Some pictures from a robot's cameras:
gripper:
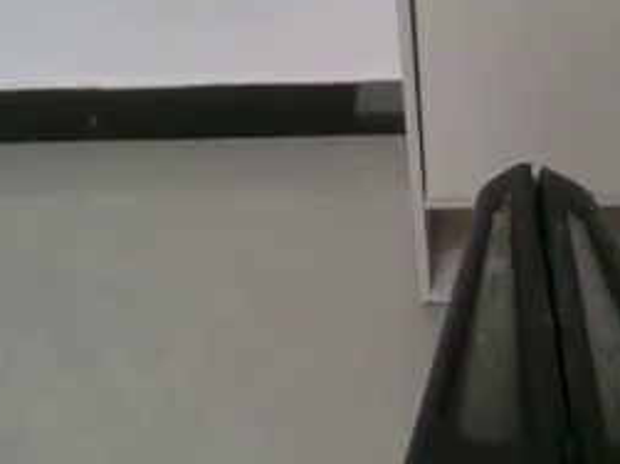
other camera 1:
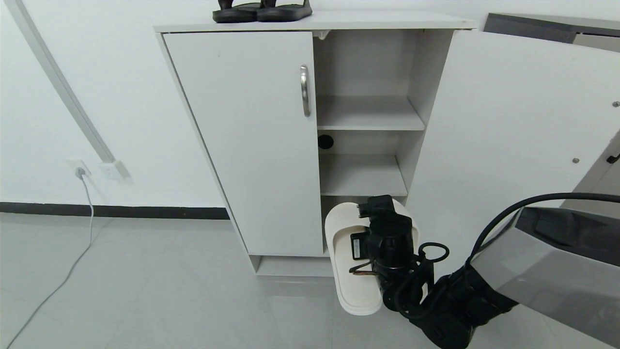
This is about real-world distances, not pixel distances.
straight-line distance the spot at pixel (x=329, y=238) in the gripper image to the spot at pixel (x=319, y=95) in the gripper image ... 18.0 cm
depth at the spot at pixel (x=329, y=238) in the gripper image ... 88.1 cm
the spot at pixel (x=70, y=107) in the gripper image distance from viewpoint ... 100.3 cm
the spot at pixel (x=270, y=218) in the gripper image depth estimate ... 90.9 cm
